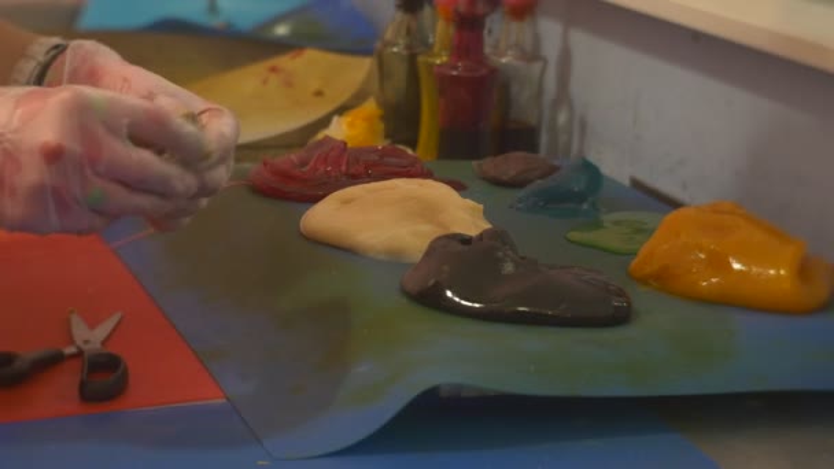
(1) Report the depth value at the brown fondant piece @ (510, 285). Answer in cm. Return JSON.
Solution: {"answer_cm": 107.1}
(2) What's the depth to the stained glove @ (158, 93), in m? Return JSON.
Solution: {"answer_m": 1.081}
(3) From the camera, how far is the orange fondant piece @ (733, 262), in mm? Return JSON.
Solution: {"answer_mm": 1098}
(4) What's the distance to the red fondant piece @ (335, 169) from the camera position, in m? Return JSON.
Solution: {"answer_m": 1.318}
